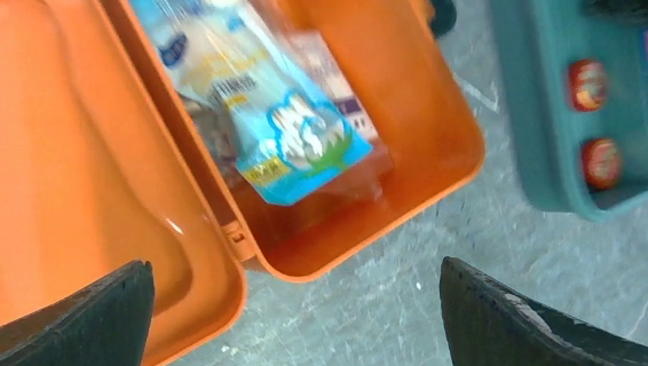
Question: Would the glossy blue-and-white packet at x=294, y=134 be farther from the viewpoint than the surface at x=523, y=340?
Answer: yes

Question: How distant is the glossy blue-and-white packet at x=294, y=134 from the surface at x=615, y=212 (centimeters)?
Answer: About 17.8 centimeters, straight-line.

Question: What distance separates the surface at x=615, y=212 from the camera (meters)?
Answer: The depth is 0.226 meters.

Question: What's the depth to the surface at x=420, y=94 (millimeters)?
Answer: Looks like 322 millimeters.

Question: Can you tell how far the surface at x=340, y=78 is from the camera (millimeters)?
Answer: Its depth is about 360 millimeters.

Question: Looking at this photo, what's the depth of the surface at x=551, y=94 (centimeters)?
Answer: Maybe 20.4 centimeters.

